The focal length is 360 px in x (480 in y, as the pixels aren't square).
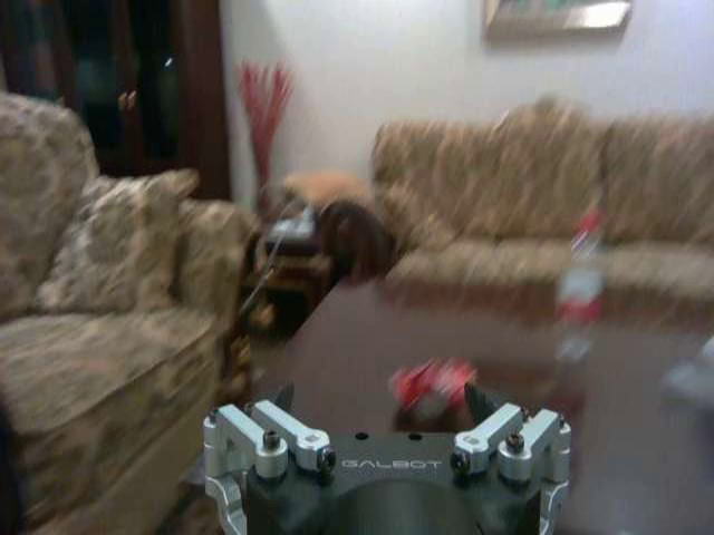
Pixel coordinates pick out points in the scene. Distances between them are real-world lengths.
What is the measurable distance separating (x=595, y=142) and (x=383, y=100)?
127.6 cm

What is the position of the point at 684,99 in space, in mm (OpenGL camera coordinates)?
(1853, 740, -2075)

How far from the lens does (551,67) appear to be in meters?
2.201

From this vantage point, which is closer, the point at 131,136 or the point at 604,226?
the point at 604,226

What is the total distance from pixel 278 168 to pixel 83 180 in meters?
1.379

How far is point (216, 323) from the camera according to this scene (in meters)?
1.176

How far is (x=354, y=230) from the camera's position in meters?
1.682

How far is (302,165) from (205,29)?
0.923 metres

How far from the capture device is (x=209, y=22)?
8.101 ft

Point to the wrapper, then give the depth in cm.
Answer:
(433, 382), 58.2 cm

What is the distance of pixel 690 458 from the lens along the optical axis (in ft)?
1.473

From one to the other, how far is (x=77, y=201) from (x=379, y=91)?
1.766 meters

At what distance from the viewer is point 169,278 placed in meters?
1.190

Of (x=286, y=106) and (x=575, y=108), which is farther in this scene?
(x=286, y=106)

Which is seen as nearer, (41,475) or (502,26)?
(41,475)

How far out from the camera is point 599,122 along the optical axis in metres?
1.976

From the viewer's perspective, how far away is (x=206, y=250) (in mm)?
1237

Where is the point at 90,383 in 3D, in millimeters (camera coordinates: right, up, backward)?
(-576, -179, -761)
